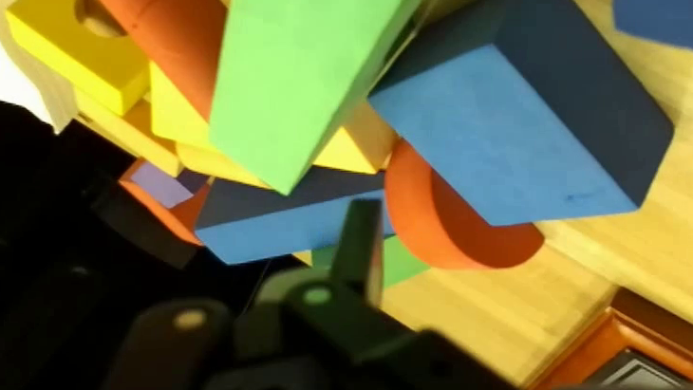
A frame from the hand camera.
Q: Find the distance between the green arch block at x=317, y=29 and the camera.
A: 16.6 centimeters
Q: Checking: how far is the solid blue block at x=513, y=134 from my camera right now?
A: 21.6 centimeters
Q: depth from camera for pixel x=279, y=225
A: 39.3 centimeters
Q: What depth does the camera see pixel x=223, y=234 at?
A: 41.3 centimeters
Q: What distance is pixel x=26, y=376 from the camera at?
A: 90.1 centimeters
